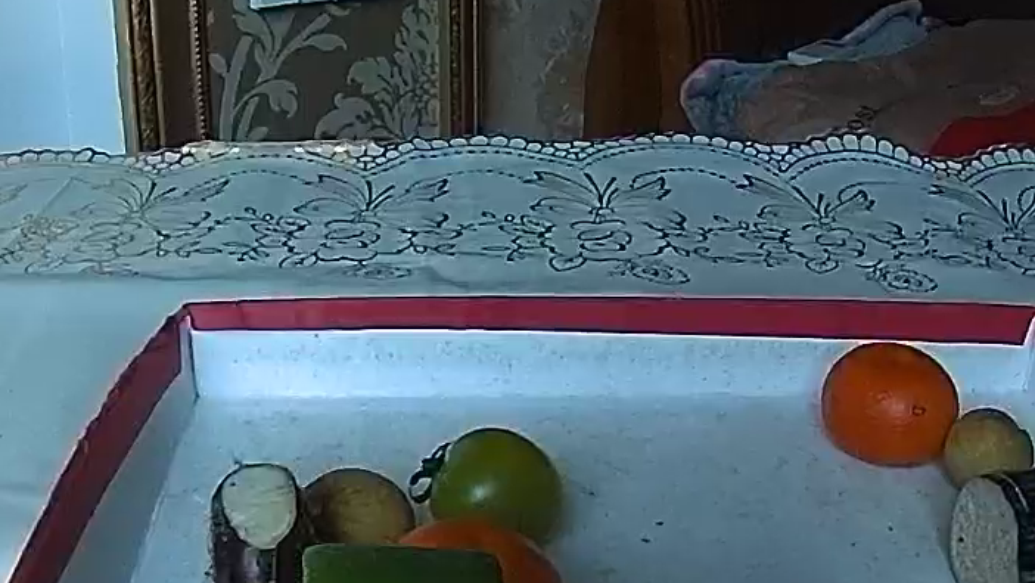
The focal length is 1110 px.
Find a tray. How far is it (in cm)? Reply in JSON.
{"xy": [727, 548], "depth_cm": 29.6}
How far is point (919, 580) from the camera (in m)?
0.28
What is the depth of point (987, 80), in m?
1.34
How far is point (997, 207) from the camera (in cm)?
57.7
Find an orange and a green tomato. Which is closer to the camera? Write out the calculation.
Orange: pixel (892, 402), depth ≈ 31.6 cm
Green tomato: pixel (499, 475), depth ≈ 28.6 cm
Compare the depths: 28.6 < 31.6
Closer: green tomato
